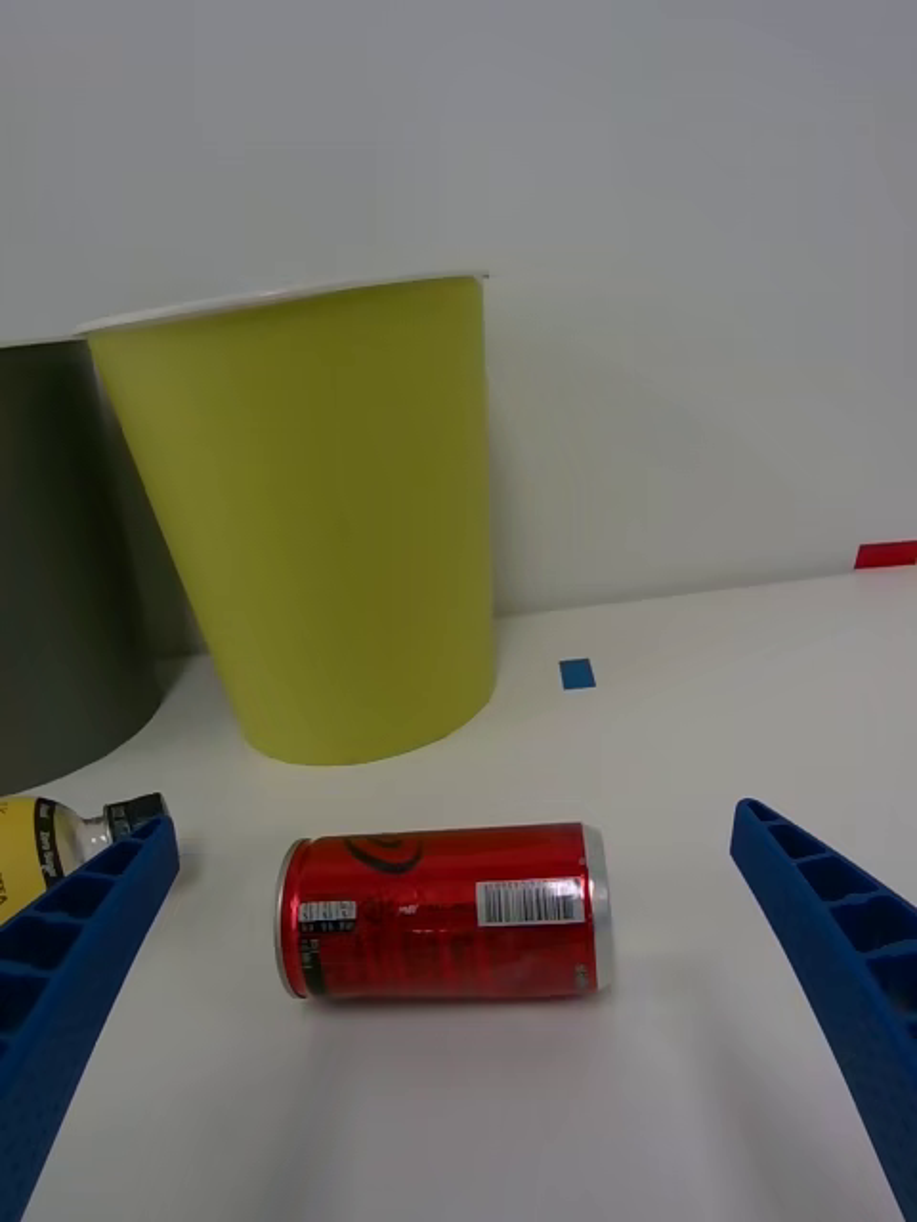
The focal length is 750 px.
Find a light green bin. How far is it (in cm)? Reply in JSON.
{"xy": [335, 518], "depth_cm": 33.7}
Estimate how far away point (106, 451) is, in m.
0.439
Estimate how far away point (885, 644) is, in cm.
43.9
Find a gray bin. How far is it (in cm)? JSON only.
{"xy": [58, 575], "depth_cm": 39.8}
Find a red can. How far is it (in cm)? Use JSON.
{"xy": [446, 911], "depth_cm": 23.0}
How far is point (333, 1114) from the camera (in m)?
0.220
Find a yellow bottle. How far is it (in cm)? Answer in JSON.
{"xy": [46, 835], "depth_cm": 27.9}
